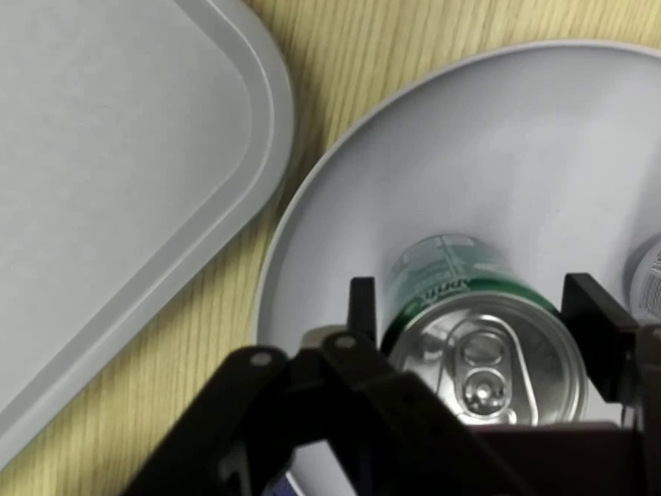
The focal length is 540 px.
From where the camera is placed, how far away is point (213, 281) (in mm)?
252

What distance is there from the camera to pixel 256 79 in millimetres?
222

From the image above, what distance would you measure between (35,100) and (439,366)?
203mm

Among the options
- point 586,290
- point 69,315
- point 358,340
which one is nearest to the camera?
point 358,340

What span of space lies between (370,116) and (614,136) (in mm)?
107

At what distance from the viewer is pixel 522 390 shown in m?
0.143

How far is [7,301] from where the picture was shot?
256mm

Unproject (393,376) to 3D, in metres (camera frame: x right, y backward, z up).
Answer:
(0.012, -0.098, -0.024)

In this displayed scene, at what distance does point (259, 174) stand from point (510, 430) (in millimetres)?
157

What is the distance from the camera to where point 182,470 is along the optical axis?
8.6 centimetres

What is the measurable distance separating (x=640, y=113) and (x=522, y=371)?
14.3 centimetres

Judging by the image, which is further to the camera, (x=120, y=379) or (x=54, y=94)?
(x=120, y=379)

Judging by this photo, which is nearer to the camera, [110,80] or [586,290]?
[586,290]

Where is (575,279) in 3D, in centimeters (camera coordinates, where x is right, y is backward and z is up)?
(7.2, -15.3, -0.9)

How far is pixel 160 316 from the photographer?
257mm

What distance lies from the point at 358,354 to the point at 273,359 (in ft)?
0.060

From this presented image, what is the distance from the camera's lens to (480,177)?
0.759 feet

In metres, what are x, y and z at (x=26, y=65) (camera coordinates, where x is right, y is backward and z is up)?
(-0.126, -0.235, 0.076)

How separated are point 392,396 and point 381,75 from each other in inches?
6.66

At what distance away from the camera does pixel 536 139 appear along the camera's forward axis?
226 mm

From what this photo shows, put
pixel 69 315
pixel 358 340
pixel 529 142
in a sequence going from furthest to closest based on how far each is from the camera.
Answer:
pixel 69 315, pixel 529 142, pixel 358 340

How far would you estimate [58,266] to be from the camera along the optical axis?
0.251 meters

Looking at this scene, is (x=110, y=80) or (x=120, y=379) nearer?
(x=110, y=80)
